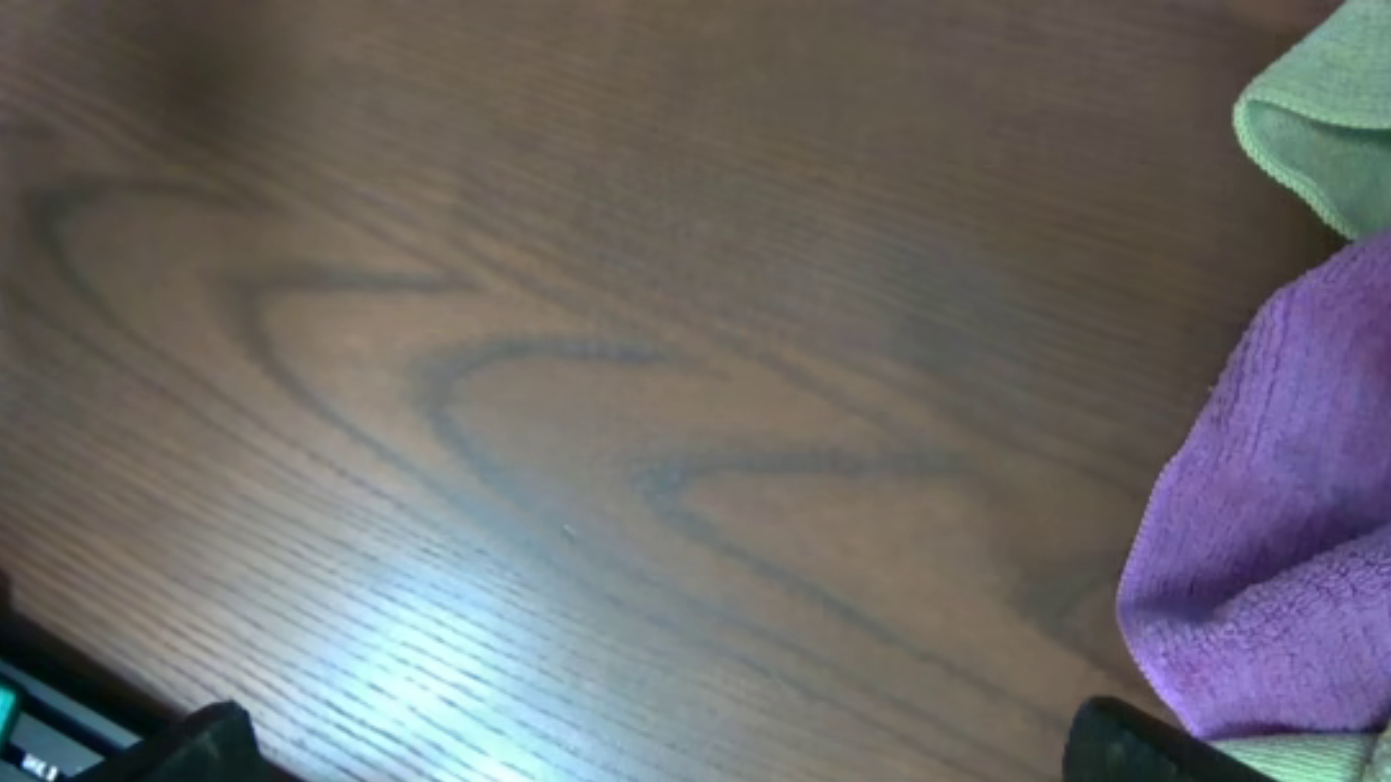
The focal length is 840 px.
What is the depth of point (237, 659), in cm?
33.1
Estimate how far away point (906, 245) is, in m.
0.30
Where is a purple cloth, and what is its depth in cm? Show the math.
Location: (1302, 580)
Edge pixels: (1299, 281), (1299, 729)
Size in the image = 729 - 281 = 448 px
Physical size ≈ 13.5 cm
Depth = focal length * physical size / size in the image = 840 * 13.5 / 448 = 25.3 cm
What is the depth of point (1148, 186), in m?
0.29
